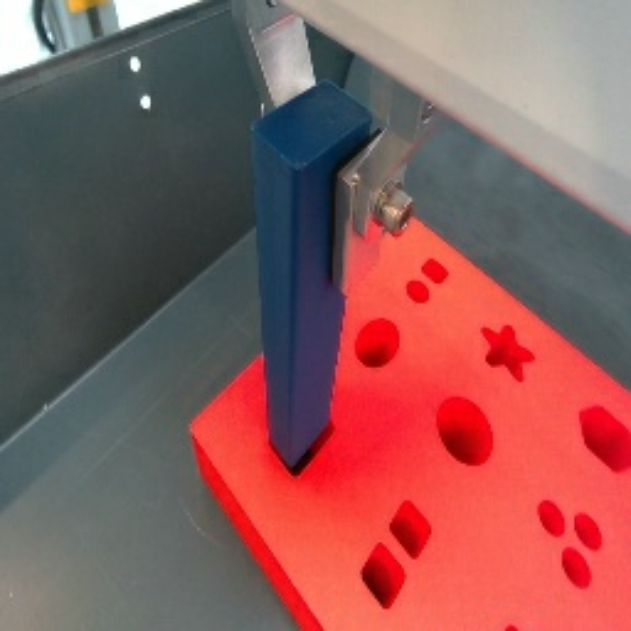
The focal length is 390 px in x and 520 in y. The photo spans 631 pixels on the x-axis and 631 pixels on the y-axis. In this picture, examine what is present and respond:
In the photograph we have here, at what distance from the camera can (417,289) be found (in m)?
0.302

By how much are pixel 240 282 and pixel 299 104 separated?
9.43 inches

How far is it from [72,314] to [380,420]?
0.718ft

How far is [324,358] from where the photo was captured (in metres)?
0.170

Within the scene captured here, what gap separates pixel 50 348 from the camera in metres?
0.263

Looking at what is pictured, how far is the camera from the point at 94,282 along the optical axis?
0.275 meters

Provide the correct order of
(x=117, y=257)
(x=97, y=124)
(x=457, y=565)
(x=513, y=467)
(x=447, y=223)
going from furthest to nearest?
(x=447, y=223) > (x=117, y=257) > (x=97, y=124) > (x=513, y=467) > (x=457, y=565)

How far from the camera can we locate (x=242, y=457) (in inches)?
8.58

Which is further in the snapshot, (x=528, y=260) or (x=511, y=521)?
(x=528, y=260)

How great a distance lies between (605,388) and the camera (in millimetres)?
264

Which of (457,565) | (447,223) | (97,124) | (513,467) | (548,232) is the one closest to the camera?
(457,565)

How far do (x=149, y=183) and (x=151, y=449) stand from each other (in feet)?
0.480

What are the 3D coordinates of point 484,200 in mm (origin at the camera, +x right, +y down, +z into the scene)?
(166, -81, 362)

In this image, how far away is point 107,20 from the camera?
11.18 inches

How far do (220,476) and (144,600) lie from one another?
2.92 inches

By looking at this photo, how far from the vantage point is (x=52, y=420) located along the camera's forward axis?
268 millimetres

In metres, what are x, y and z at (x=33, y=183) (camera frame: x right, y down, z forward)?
(-0.167, -0.060, 0.232)

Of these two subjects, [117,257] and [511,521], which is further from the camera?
[117,257]

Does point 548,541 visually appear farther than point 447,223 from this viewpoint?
No

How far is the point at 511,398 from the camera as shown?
0.253 metres

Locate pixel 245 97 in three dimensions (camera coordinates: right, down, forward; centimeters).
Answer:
(-5.5, -14.3, 33.4)

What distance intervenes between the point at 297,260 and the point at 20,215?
203mm

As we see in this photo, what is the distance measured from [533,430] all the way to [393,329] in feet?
0.331
